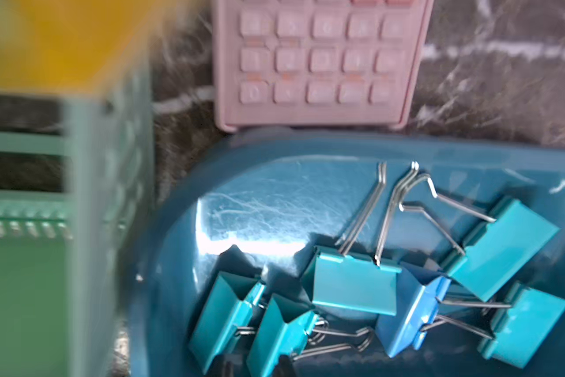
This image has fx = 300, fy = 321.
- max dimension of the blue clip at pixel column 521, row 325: 2 inches
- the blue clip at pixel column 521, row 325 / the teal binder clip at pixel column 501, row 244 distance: 2 inches
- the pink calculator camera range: 4 inches
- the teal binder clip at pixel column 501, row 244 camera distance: 6 inches
